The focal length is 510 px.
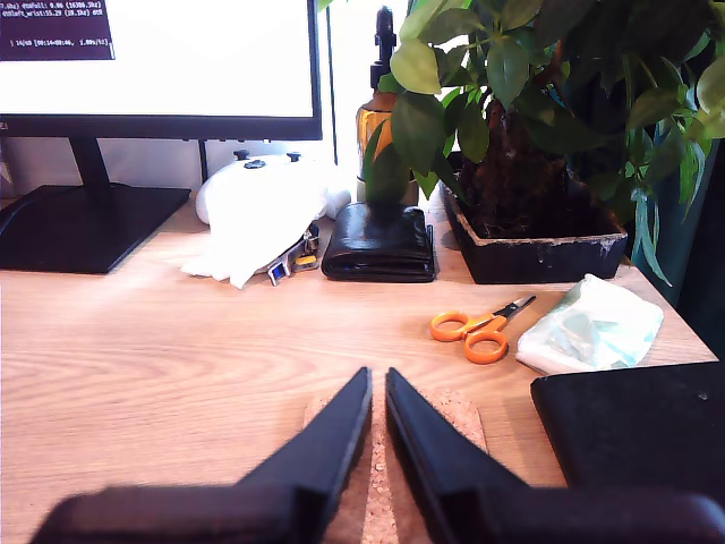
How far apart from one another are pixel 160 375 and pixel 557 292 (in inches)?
11.71

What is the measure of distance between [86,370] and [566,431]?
296mm

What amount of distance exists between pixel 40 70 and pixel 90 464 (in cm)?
30.7

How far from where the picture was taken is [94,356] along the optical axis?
35.1 cm

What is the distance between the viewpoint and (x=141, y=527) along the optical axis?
5.2 cm

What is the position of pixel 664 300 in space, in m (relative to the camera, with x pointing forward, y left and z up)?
(0.396, -0.225, -0.022)

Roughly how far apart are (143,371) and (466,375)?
20.9 centimetres

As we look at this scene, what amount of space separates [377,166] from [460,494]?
1.442ft

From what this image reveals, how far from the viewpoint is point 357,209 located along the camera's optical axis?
1.628 ft

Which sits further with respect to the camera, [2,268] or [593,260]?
[2,268]

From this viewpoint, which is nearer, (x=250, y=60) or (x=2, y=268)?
(x=250, y=60)

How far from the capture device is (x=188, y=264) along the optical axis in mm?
445

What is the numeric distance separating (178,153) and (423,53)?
350 millimetres

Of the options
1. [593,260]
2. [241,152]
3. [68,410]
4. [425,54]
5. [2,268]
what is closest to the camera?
[68,410]

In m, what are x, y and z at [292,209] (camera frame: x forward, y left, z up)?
(0.445, 0.067, 0.054)

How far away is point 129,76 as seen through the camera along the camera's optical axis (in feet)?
1.30

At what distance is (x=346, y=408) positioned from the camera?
105 millimetres

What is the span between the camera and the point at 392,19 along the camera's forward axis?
0.45 meters

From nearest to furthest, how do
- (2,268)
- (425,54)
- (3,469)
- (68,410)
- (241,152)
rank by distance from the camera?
(3,469), (68,410), (425,54), (2,268), (241,152)

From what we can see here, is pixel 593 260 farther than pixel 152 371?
Yes

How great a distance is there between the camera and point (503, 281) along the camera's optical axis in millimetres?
418

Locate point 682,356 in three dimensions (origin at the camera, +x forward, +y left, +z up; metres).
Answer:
(0.340, -0.205, -0.056)

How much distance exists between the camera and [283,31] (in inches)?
14.55
